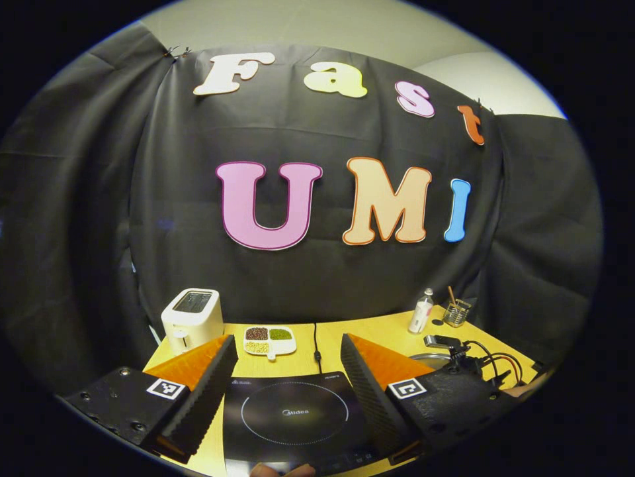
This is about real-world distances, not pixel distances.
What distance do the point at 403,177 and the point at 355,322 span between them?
0.617m

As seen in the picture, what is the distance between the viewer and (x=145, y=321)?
57.6 cm

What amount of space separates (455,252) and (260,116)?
3.179ft

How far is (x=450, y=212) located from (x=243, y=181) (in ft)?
2.599

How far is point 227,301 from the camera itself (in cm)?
64.7

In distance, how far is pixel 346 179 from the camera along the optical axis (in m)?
0.639

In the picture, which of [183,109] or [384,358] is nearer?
[384,358]

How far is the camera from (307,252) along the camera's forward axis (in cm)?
66.0

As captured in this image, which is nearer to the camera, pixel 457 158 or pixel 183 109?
pixel 183 109

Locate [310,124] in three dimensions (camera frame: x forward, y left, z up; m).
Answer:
(0.585, 0.010, 0.410)

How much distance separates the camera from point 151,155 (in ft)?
1.614

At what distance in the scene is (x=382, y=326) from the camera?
0.702m

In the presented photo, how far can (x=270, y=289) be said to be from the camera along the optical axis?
0.665m

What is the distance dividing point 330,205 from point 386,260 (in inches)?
11.74

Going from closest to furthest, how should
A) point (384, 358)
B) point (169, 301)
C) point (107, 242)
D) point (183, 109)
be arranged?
point (384, 358)
point (107, 242)
point (183, 109)
point (169, 301)

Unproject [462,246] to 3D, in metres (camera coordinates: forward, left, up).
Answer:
(0.797, -0.661, -0.039)

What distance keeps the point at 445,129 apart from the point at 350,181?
22.56 inches

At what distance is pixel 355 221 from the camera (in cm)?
65.5

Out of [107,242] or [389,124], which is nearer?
[107,242]

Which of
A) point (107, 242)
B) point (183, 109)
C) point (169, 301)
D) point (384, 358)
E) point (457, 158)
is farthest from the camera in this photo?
point (457, 158)

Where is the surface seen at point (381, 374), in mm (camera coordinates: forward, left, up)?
(87, -37, -81)

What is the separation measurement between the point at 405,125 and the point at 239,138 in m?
0.596

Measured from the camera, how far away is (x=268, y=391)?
1.027ft
